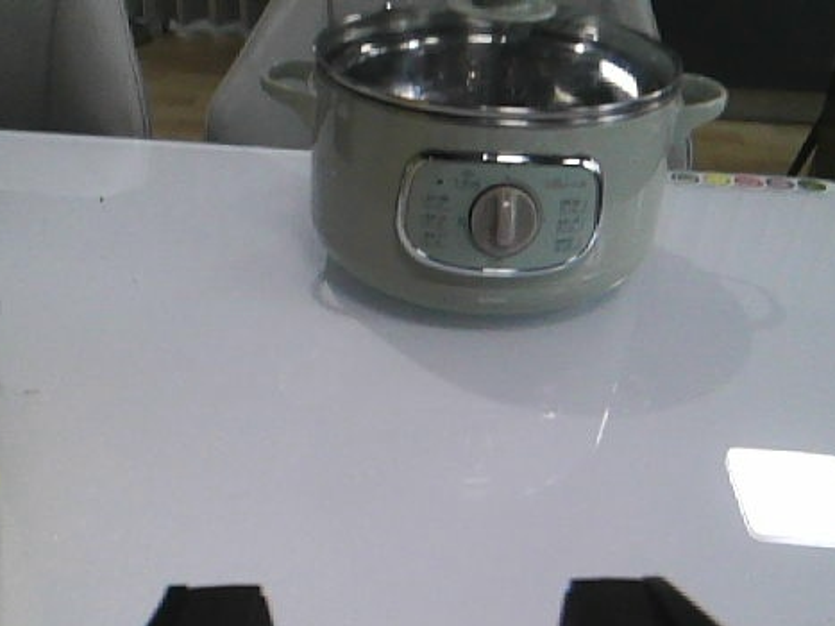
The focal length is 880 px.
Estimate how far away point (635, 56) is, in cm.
58.2
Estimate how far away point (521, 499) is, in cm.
44.5
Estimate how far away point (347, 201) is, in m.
0.560
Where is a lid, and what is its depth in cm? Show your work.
Pixel: (422, 43)
Edges: (319, 68), (680, 64)
Size in the image = √((680 - 319)² + (68 - 64)²) = 361 px
Physical size ≈ 23.3 cm
Depth = focal length · physical size / size in the image = 880 · 23.3 / 361 = 56.8 cm
